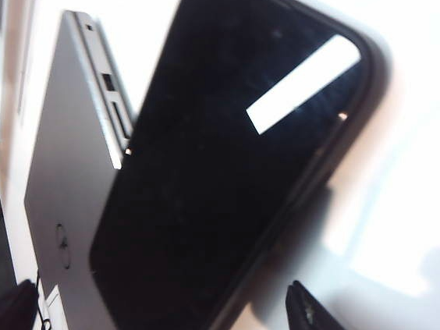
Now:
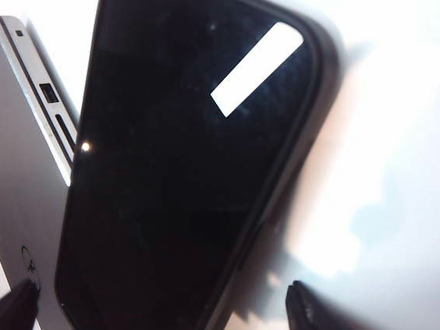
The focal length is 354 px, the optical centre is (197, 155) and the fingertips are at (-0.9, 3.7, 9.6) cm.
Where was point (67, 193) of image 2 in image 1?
[115, 174]
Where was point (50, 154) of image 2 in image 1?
[103, 138]
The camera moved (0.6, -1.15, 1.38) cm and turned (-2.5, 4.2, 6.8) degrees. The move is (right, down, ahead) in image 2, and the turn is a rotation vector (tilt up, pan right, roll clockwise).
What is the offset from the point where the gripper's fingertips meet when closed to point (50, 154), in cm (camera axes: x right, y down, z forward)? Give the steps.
Match in image 1: (103, 138)
Lens distortion: small
Corrected for the turn = (103, 138) rotated by (2.5, -4.2, -6.8) degrees = (72, 135)
Shift in x = 72 − 50 = 22 px
Pixels from centre = 72 − 197 = -125 px
Depth = (focal length × move right − pixels from centre × move ahead) / shift = (354 × 0.6 − (-125) × 1.38) / 22 = (212.4 − (-172.5)) / 22 = 384.9 / 22 = 17.5 cm
Right of the camera = (x − centre x) × depth / focal length = (50 − 197) × 17.5 / 354 = -7.3 cm
Down from the camera = (y − centre y) × depth / focal length = (154 − 155) × 17.5 / 354 = 0.0 cm
From the fingertips = (right, down, depth) − fingertips = (-7.3, 0.0, 17.5) − (-0.9, 3.7, 9.6) = (-6.4, -3.7, 7.9) cm
Would closing now pinch that exact spot? no
